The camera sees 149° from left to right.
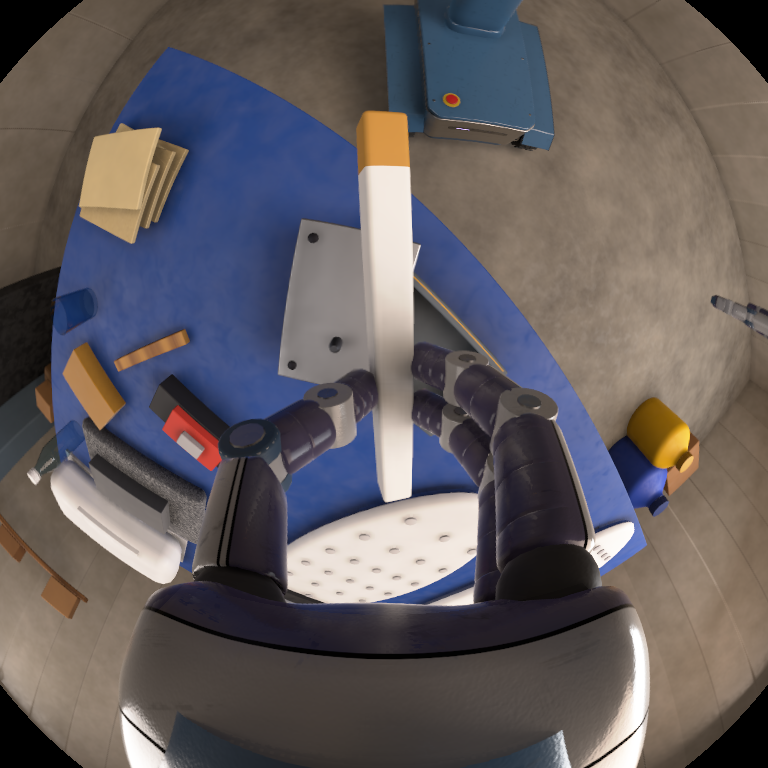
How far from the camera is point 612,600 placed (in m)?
0.02

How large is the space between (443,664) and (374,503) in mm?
484

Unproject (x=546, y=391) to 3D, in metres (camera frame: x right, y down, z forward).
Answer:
(0.225, 0.010, 0.364)

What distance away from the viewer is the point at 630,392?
48.62 inches

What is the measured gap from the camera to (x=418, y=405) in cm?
12.6

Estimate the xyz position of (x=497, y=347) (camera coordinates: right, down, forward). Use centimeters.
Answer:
(13.7, -4.4, 33.6)

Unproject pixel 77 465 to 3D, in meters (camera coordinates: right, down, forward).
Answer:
(-0.861, 0.229, 0.477)

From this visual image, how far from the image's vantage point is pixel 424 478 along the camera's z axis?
0.44 m

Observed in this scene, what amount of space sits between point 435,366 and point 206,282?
1.060 ft

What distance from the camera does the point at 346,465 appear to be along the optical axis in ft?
1.41

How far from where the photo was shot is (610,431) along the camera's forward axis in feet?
4.46

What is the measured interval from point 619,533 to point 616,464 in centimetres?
111.7

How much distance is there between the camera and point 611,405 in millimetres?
1274

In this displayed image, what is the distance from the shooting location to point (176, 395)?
1.126 feet

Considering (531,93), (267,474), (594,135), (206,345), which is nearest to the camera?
(267,474)

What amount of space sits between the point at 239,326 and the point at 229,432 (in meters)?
0.29

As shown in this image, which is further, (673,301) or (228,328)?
(673,301)

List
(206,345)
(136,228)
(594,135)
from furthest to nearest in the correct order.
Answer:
(594,135) > (206,345) > (136,228)

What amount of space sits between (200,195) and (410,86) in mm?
760

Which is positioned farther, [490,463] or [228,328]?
[228,328]

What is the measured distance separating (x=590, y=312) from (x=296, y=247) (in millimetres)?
1287

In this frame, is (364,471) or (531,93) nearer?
(364,471)

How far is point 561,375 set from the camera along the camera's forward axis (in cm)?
35.2
